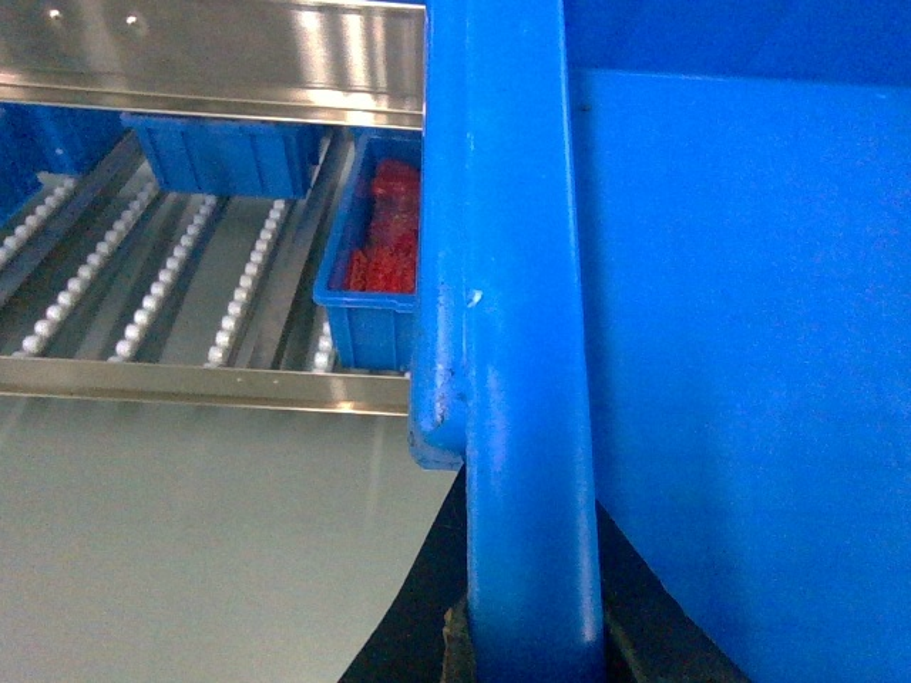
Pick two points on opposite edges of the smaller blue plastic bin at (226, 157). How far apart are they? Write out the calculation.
Real size ≈ 32.3 cm
Opposite edges: (145, 153), (315, 163)
Size in pixels = √((315 - 145)² + (163 - 153)²) = 170 px
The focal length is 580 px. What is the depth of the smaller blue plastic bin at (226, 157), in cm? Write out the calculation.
Distance from the camera = focal length · real size / size in pixels = 580 · 32.3 / 170 = 110.2 cm
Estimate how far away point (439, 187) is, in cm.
7.8
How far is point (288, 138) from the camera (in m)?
1.092
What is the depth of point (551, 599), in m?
0.063
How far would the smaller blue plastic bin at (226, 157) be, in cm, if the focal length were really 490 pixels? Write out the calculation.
Distance from the camera = focal length · real size / size in pixels = 490 · 32.3 / 170 = 93.1 cm
